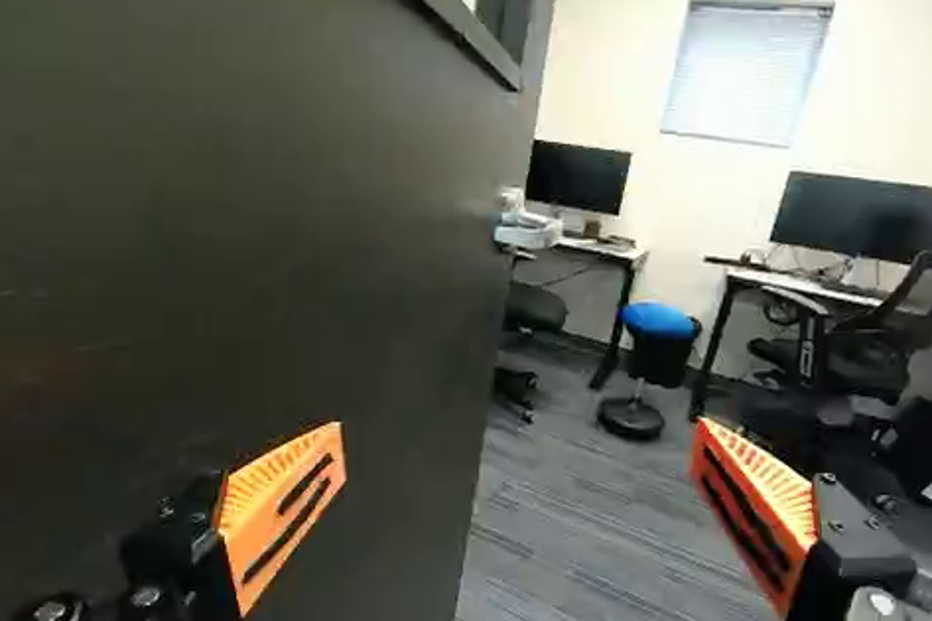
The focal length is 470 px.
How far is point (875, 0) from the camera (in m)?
2.24
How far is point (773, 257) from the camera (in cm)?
264.9
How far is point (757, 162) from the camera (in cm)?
259.4
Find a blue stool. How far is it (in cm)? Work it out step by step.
Position in the image: (621, 416)
Edges: (621, 436), (666, 306)
Size in pixels = √((666 − 621)² + (436 − 306)²) = 138 px
Real size ≈ 62.7 cm
Depth = focal length × real size / size in pixels = 470 × 62.7 / 138 = 213.5 cm
